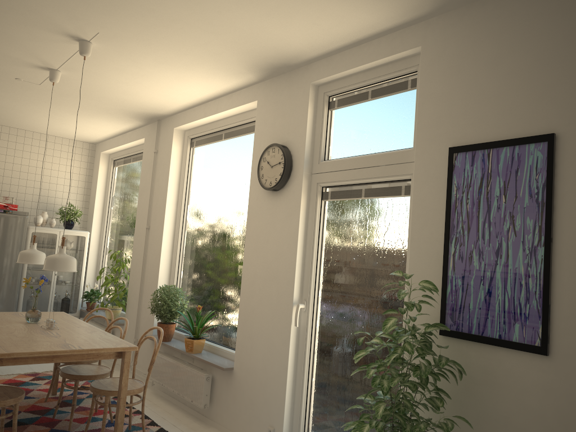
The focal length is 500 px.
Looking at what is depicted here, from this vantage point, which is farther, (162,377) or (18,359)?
(162,377)

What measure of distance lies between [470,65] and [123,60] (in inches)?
105

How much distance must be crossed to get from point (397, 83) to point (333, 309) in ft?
5.10

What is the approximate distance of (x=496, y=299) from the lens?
2.39 m

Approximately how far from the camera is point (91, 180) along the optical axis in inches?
291

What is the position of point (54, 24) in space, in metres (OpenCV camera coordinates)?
(-1.59, -1.28, 3.41)

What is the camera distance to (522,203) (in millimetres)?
2350

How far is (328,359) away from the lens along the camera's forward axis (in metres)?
3.39

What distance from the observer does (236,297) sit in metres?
4.43

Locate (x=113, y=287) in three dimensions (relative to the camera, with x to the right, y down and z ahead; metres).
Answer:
(-2.33, 1.01, 6.68)

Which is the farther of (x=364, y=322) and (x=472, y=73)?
(x=364, y=322)

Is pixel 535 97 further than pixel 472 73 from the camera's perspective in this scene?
No

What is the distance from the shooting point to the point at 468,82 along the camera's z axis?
268 cm

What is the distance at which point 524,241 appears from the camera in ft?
7.62

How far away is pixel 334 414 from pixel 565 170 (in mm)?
2068

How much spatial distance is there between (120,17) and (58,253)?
65.5 inches

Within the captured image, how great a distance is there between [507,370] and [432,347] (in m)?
0.41

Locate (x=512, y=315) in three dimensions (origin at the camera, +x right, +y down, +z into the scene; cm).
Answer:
(105, 48, 232)

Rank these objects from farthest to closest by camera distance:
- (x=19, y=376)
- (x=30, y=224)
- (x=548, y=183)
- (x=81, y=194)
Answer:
(x=81, y=194) > (x=30, y=224) > (x=19, y=376) > (x=548, y=183)

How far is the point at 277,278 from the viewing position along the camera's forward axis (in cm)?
373

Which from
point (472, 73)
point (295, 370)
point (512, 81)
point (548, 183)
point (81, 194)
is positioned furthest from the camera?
point (81, 194)

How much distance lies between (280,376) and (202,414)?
1144mm

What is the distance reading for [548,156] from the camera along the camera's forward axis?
228cm
